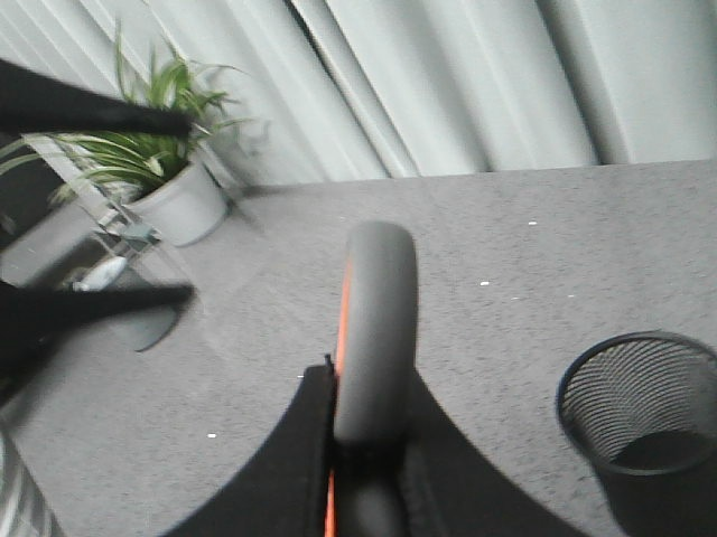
- For my depth test, please say which of the scissors at (x=376, y=324) and the bucket at (x=641, y=431) is the farther object.
- the bucket
- Between the point at (x=428, y=247) and the potted plant at (x=157, y=169), which is at greater depth?
- the potted plant at (x=157, y=169)
- Where along the depth axis is the point at (x=217, y=254), counting from the camera? Round it.
- 103 cm
- For this image, determine the depth of the point at (x=11, y=50). Round it.
- 136 cm
- Let me check the distance from the scissors at (x=376, y=324) to the bucket at (x=641, y=431). Round it.
- 34 cm
- Next: the point at (x=415, y=389) or the point at (x=276, y=291), which is closer to the camera?
- the point at (x=415, y=389)
